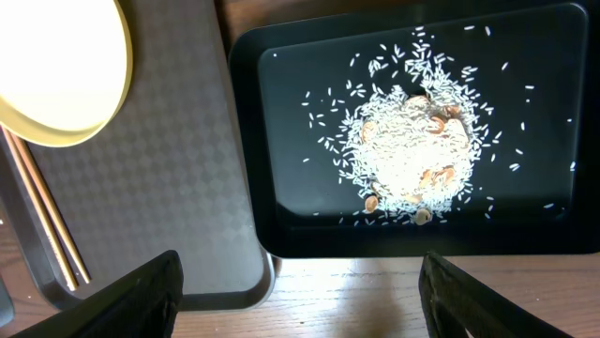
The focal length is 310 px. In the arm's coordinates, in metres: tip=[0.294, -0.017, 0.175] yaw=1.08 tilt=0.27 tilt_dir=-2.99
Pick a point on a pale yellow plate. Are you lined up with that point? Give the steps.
Pale yellow plate: pixel (66, 40)
Where the gripper would land: (331, 163)
Offset right in the picture ≈ -0.249 m
Offset up in the picture ≈ 0.108 m
Picture right, in the arm's axes = (cos(yaw), sin(yaw)) = (cos(1.08), sin(1.08)) = (0.471, 0.882)
Picture up, in the arm's axes = (-sin(yaw), cos(yaw)) = (-0.882, 0.471)
Move = offset right × picture right + offset up × picture up = -0.249 × (0.471, 0.882) + 0.108 × (-0.882, 0.471) = (-0.213, -0.169) m
Goal = tip + move = (0.294, -0.017) + (-0.213, -0.169) = (0.081, -0.186) m
Length of the move = √((-0.213)² + (-0.169)²) = 0.272 m
Lined up (within 0.02 m)? 0.272 ≥ 0.02, so no
